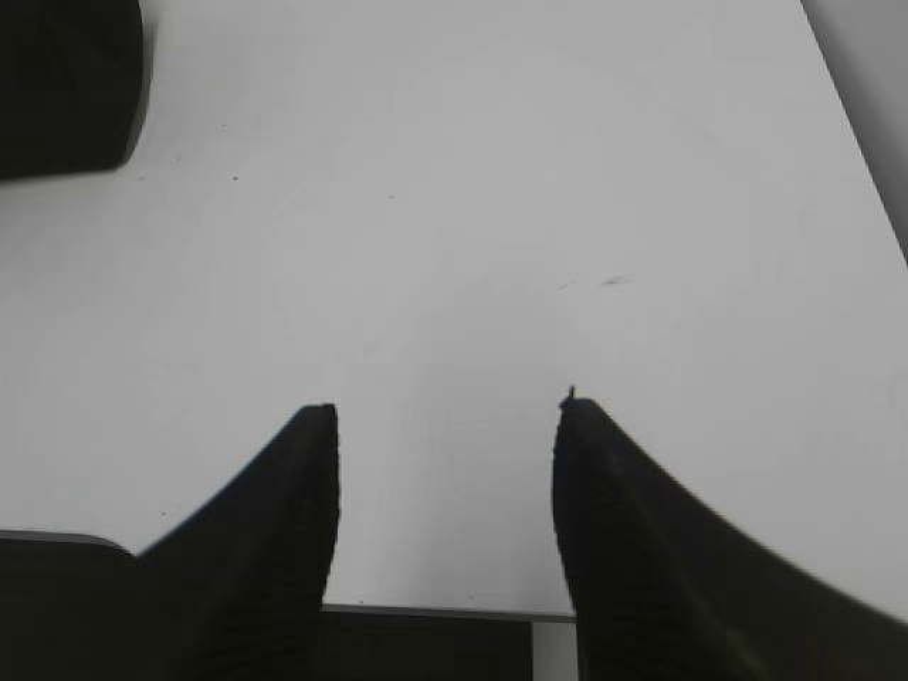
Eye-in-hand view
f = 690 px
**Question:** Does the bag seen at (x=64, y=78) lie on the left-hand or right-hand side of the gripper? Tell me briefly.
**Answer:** For the bag seen at (x=64, y=78), it's left.

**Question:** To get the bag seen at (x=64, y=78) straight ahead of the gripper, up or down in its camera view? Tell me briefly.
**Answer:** The gripper should go up.

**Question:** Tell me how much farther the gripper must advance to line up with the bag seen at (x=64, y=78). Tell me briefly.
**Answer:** 21.4 centimetres from the fingertips.

